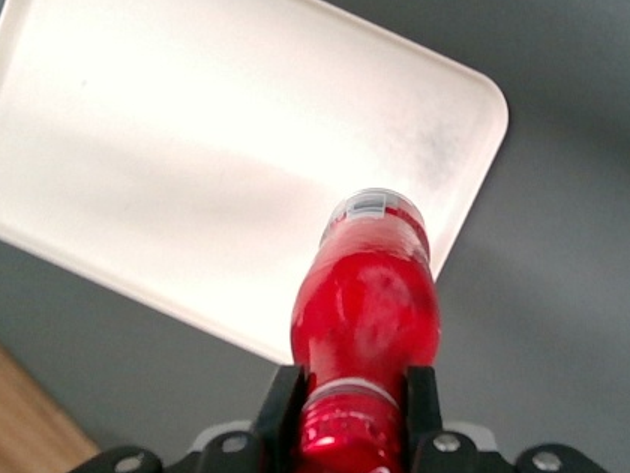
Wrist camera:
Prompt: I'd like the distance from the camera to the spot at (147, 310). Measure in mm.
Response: 492 mm.

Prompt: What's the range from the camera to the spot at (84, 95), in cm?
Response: 46.4 cm.

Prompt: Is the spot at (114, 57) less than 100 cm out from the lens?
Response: Yes.

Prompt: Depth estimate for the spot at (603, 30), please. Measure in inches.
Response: 15.8 in.

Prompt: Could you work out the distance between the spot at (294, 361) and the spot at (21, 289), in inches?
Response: 15.9 in.

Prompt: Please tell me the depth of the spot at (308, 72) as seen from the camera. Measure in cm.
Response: 43.7 cm.

